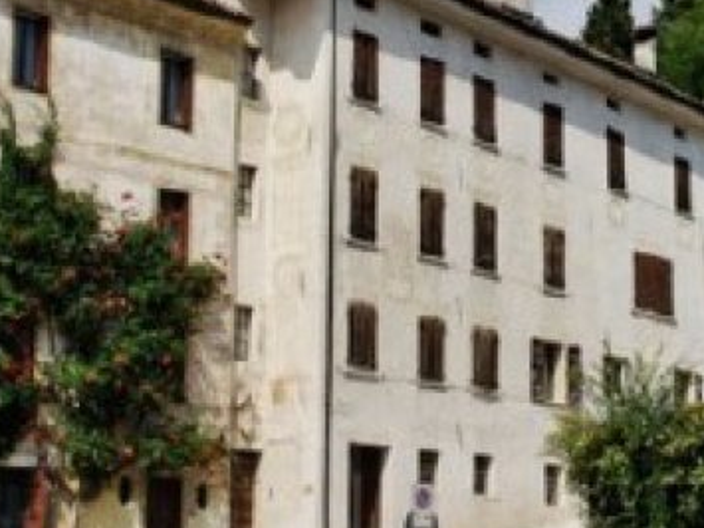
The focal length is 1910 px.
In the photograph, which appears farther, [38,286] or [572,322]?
[572,322]

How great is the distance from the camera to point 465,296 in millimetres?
42453

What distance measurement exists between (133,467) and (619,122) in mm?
17711

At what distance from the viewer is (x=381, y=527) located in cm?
3930

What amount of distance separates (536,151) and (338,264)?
7911 millimetres

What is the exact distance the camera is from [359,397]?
39203 millimetres

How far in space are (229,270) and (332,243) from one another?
6.97ft

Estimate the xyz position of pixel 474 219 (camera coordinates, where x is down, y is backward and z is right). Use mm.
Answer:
(-1000, -43199, 2766)

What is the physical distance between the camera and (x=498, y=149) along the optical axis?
43.9 meters

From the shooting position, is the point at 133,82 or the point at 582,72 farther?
the point at 582,72

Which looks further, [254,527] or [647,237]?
[647,237]

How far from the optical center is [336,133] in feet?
130

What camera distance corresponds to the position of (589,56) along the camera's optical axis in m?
46.2

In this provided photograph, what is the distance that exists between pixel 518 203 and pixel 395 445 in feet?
24.4

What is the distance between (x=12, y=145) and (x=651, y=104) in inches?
769

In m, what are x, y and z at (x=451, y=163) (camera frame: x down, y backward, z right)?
(-2.22, -42.50, 2.19)

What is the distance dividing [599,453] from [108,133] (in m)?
11.8

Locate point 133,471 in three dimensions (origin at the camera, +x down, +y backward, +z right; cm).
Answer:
(378, -3619, -394)

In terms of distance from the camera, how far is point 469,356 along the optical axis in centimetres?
4230

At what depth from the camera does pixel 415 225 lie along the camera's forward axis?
4143 centimetres

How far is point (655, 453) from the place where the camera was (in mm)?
31226
